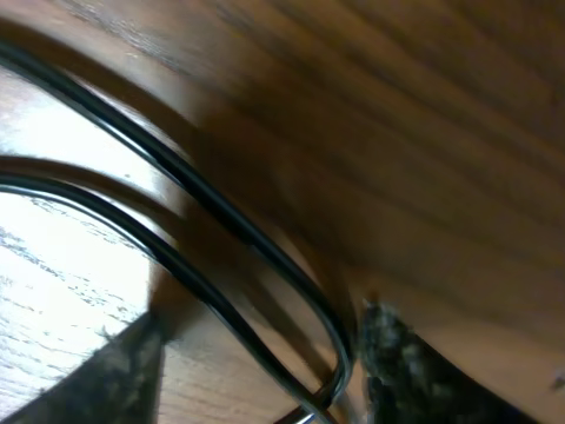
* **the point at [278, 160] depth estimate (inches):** 3
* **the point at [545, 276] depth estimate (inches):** 4
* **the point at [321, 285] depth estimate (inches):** 4
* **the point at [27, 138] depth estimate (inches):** 3
